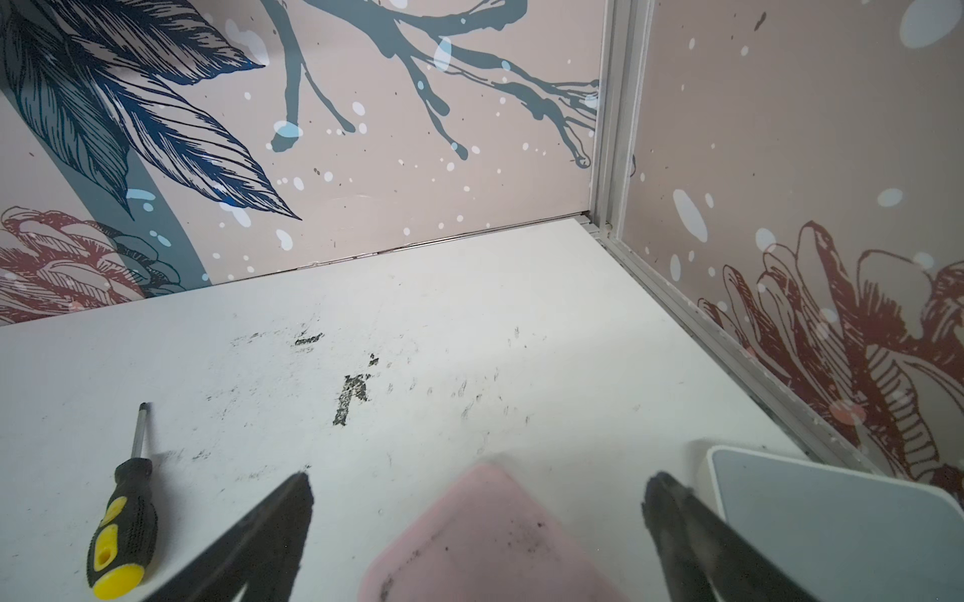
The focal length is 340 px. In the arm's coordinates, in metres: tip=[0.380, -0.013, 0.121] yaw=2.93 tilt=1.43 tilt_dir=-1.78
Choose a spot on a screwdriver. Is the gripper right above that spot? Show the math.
Screwdriver: at (125, 536)
Where the gripper would land: (491, 597)
Offset right in the picture ≈ -0.198 m
Offset up in the picture ≈ 0.034 m
Picture right, in the arm's axes = (cos(yaw), sin(yaw)) = (cos(2.93), sin(2.93)) = (-0.978, 0.210)
Picture up, in the arm's axes = (-sin(yaw), cos(yaw)) = (-0.210, -0.978)
Move = offset right × picture right + offset up × picture up = -0.198 × (-0.978, 0.210) + 0.034 × (-0.210, -0.978) = (0.187, -0.075) m
Target = tip + move = (0.380, -0.013) + (0.187, -0.075) = (0.567, -0.088) m
Distance to move = √(0.187² + (-0.075)²) = 0.201 m
Lined up (within 0.02 m)? 0.201 ≥ 0.02, so no
